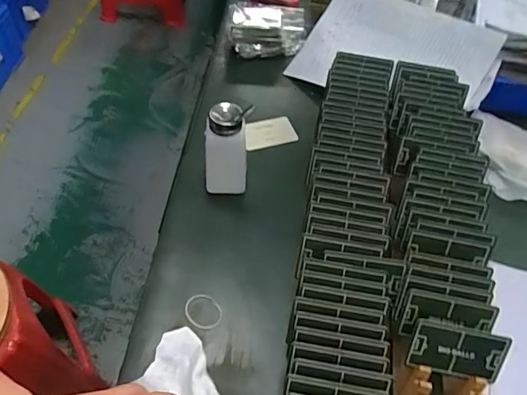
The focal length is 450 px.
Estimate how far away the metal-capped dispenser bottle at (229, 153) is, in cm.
57.9
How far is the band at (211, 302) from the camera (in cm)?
51.3
